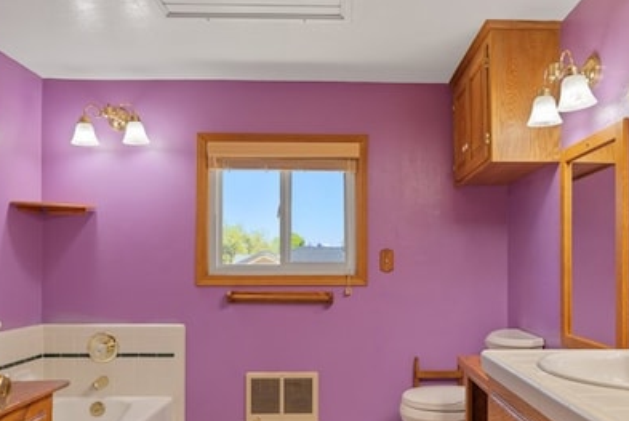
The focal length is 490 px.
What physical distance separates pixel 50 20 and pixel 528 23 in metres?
2.23

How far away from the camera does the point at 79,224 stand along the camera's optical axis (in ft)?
10.4

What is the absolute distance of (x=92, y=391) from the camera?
3.00 m

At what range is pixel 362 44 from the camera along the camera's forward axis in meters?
2.60

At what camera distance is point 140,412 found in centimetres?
270

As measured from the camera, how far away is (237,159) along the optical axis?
312cm

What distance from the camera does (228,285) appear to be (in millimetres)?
3041

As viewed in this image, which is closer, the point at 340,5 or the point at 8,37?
the point at 340,5

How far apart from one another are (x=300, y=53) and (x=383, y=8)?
25.1 inches

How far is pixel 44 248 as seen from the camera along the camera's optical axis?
10.4ft

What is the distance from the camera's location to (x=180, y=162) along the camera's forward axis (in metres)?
3.15

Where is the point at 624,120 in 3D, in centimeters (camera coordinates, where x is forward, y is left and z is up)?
(164, -108, 31)

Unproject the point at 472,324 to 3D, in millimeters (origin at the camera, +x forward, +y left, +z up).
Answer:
(2926, -993, -709)

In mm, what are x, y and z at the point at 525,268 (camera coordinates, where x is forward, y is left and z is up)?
(2665, -1204, -327)

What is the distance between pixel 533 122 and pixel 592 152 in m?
0.28

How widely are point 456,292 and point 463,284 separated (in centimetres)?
6

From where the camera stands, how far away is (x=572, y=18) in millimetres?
2182

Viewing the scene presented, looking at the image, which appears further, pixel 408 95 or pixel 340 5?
pixel 408 95

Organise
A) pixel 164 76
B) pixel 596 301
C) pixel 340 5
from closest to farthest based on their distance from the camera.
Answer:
1. pixel 596 301
2. pixel 340 5
3. pixel 164 76

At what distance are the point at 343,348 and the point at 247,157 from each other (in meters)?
1.31

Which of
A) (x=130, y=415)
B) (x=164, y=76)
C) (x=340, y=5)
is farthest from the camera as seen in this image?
(x=164, y=76)

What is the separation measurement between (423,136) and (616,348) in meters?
1.77

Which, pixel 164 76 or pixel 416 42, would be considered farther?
pixel 164 76
